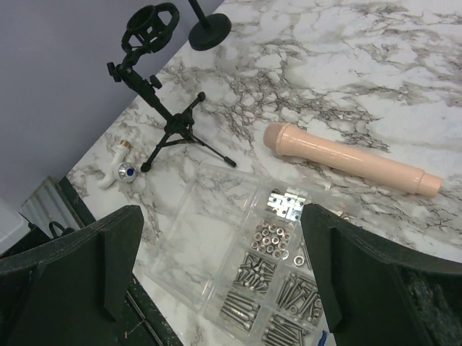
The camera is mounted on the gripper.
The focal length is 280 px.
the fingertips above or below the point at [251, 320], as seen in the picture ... above
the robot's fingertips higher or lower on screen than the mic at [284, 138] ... lower
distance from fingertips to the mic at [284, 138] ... 28 centimeters
